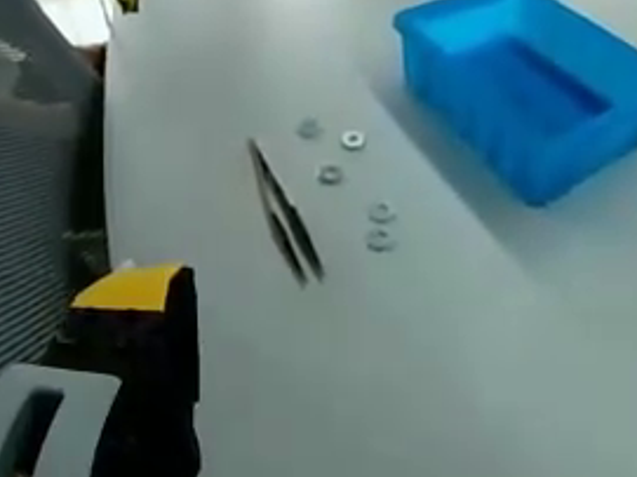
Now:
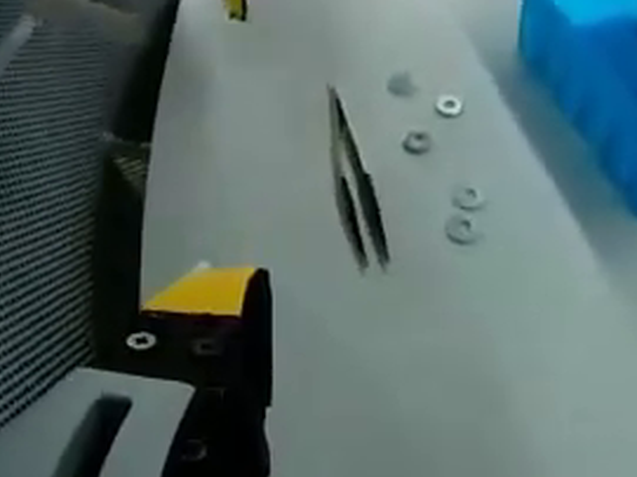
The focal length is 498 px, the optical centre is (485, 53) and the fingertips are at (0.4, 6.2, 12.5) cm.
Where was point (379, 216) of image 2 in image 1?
[309, 240]
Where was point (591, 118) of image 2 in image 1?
[476, 129]
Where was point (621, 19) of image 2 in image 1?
[495, 40]
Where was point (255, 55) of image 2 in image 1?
[175, 115]
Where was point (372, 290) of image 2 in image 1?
[308, 301]
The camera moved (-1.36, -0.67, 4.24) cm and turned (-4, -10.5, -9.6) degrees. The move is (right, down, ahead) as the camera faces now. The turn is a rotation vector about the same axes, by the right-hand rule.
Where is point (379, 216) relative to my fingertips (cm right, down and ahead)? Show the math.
Same point in image 1: (309, 240)
Lens distortion: too large to triangulate
Estimated depth: about 21.9 cm
Right of the camera: about -4.9 cm
Down from the camera: about 7.6 cm
Offset = (right, down, depth) - fingertips = (-4.9, 7.6, 21.9) - (0.4, 6.2, 12.5) = (-5.3, 1.4, 9.4) cm
Between the fingers? no
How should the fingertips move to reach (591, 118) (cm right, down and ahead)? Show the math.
Same point in image 1: (476, 129)
Lens distortion: too large to triangulate
Estimated depth: about 25.6 cm
Right of the camera: about 5.6 cm
Down from the camera: about 3.4 cm
Offset = (right, down, depth) - fingertips = (5.6, 3.4, 25.6) - (0.4, 6.2, 12.5) = (5.2, -2.8, 13.1) cm
Between the fingers? no
